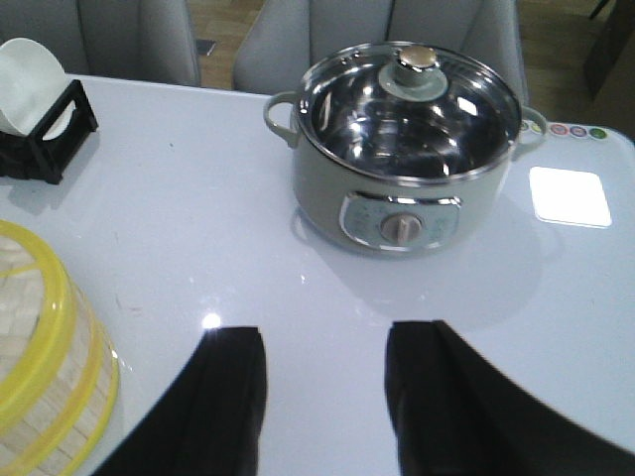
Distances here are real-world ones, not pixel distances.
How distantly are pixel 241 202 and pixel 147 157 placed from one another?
156mm

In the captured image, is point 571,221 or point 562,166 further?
point 562,166

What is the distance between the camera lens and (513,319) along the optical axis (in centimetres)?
52.1

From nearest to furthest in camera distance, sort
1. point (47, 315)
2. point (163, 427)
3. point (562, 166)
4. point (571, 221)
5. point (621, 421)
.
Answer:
1. point (163, 427)
2. point (47, 315)
3. point (621, 421)
4. point (571, 221)
5. point (562, 166)

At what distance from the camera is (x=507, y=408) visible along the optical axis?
7.8 centimetres

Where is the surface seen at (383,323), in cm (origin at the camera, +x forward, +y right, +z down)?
(51.3, 7.3, 10.2)

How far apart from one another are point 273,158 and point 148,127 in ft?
0.62

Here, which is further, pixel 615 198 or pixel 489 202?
pixel 615 198

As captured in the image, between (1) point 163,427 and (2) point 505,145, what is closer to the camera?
(1) point 163,427

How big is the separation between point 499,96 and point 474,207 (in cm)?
12.8

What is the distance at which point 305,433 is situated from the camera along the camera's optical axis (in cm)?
43.7

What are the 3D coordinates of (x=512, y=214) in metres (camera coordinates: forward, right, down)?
(0.617, 0.249, -0.015)

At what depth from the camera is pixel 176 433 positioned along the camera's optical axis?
7.7cm

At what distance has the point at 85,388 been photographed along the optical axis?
15.53 inches

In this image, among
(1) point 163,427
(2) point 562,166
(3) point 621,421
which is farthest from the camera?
(2) point 562,166

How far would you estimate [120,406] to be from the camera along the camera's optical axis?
17.69 inches

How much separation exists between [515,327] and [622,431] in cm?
12.7

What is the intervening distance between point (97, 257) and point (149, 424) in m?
0.53

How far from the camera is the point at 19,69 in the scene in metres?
0.60

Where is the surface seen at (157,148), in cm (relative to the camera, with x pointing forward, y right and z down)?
(67.5, -21.6, -10.8)

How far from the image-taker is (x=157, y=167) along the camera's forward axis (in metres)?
0.65

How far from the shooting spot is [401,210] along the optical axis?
46.7 cm

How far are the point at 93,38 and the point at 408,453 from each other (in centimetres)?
95.8
